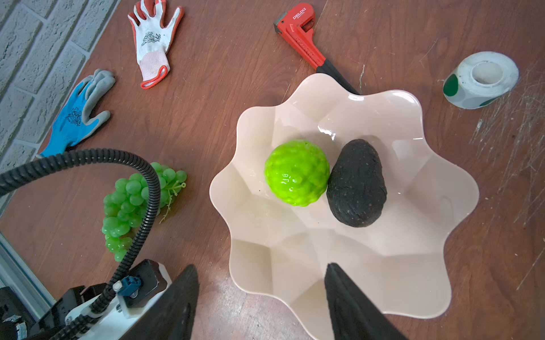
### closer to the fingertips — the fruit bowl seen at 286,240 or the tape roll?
fruit bowl

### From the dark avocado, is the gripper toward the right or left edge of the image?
left

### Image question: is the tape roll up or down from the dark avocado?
up

